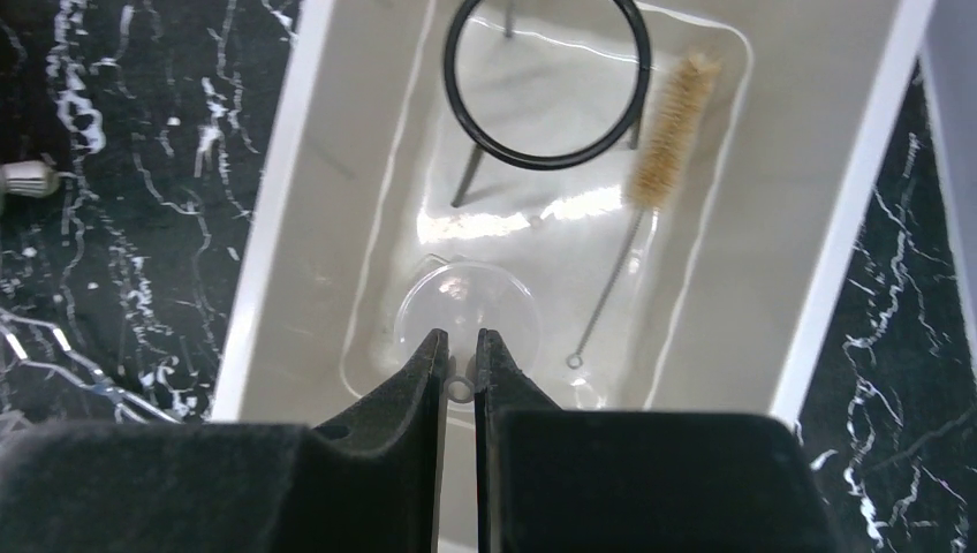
Q1. Which thirds line could the small brush seen at 656,179 reach without crossing the centre of the frame: right or left?
A1. right

Q2. Without any mirroring error, which side of the gripper does the small brush seen at 656,179 show up on in the camera image, left or right?
A2. right

